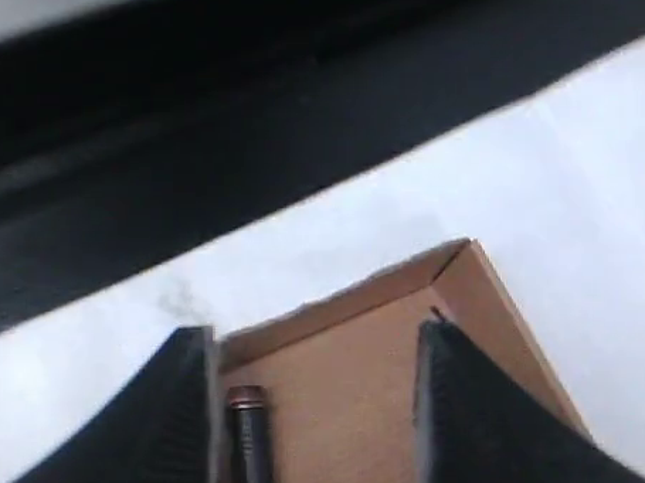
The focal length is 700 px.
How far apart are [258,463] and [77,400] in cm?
6.3

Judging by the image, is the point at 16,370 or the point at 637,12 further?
the point at 637,12

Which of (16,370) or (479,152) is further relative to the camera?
(479,152)

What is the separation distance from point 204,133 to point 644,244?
0.181 meters

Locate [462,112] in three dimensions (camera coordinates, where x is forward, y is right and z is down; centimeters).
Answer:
(30.2, 6.1, -5.6)

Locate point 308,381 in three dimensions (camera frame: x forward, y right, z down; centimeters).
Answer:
(25.7, -0.5, 5.0)

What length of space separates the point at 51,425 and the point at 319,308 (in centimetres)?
9.5

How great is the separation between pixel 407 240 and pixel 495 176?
0.149ft

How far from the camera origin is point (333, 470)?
9.82 inches

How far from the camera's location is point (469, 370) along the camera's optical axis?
99 millimetres

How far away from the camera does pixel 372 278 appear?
0.241 meters

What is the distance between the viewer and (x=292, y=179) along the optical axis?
28.0 cm

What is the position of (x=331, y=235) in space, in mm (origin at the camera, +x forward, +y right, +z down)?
(269, 3, -2)

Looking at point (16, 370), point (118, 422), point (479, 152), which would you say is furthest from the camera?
point (479, 152)

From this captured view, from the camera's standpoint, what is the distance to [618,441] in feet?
0.868

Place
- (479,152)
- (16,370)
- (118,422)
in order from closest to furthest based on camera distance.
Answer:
(118,422) → (16,370) → (479,152)

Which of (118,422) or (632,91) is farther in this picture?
(632,91)

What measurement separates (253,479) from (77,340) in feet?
0.244

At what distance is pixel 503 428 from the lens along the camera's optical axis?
0.278ft

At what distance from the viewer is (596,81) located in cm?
30.1

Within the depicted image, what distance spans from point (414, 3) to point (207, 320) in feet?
0.567

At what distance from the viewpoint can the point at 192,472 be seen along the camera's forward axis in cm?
9.9

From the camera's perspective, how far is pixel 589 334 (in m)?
0.272
